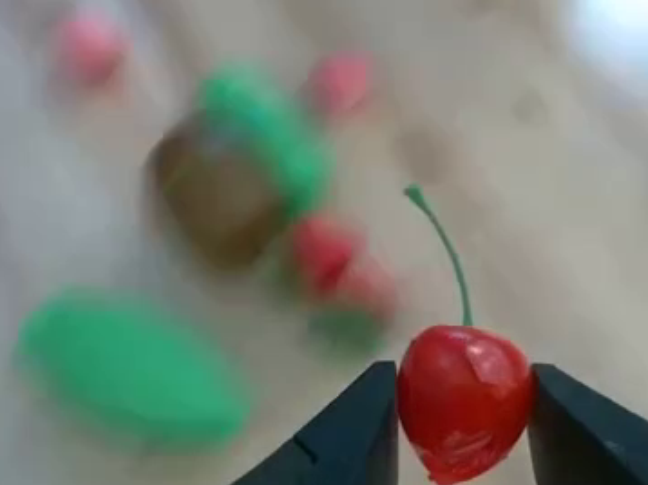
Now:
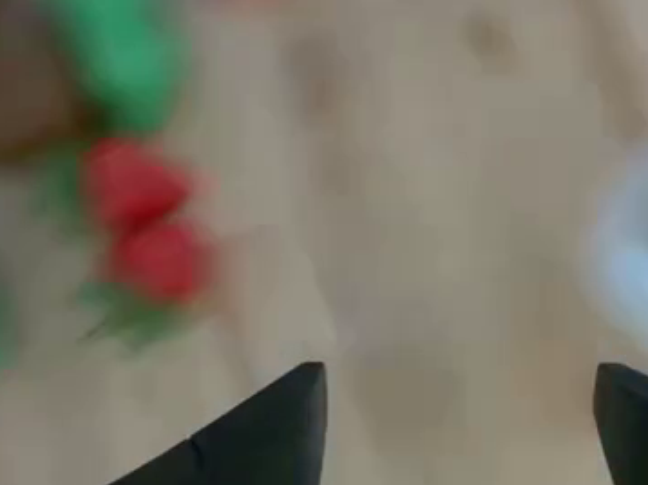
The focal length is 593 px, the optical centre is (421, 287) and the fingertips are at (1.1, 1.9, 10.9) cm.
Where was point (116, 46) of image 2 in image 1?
[289, 153]
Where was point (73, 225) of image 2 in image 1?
[285, 297]
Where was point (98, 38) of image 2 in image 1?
[276, 151]
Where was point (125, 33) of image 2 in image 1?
[288, 141]
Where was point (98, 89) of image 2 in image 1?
[283, 187]
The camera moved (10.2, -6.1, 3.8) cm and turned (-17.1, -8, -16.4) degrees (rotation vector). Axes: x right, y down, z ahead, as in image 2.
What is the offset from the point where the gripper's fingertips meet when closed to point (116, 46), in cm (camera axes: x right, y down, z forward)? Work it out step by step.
Match in image 1: (289, 153)
Lens distortion: small
Corrected for the turn = (289, 153) rotated by (17.1, 8, 16.4) degrees = (437, -72)
Parallax in x = 437 - 116 = 321 px
Pixels from centre = 437 - 421 = 16 px
Depth = (focal length × move right - pixels from centre × move ahead) / parallax = (593 × 10.2 - 16 × 3.8) / 321 = (6048.6 - 60.8) / 321 = 5987.8 / 321 = 18.7 cm
Right of the camera = (x - centre x) × depth / focal length = (116 - 421) × 18.7 / 593 = -9.6 cm
Down from the camera = (y - centre y) × depth / focal length = (46 - 287) × 18.7 / 593 = -7.6 cm
From the fingertips = (right, down, depth) - fingertips = (-9.6, -7.6, 18.7) - (1.1, 1.9, 10.9) = (-10.7, -9.5, 7.8) cm
Is that point where the fingertips would close? no
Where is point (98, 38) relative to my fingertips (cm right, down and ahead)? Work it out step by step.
Match in image 1: (276, 151)
Lens distortion: small
Corrected for the turn = (276, 151) rotated by (17.1, 8, 16.4) degrees = (424, -77)
Parallax in x = 424 - 98 = 326 px
Pixels from centre = 424 - 421 = 3 px
Depth = (focal length × move right - pixels from centre × move ahead) / parallax = (593 × 10.2 - 3 × 3.8) / 326 = (6048.6 - 11.4) / 326 = 6037.2 / 326 = 18.5 cm
Right of the camera ≈ -10.2 cm
Down from the camera ≈ -7.9 cm
From the fingertips = (right, down, depth) - fingertips = (-10.2, -7.9, 18.5) - (1.1, 1.9, 10.9) = (-11.3, -9.8, 7.6) cm
Is that point where the fingertips would close? no
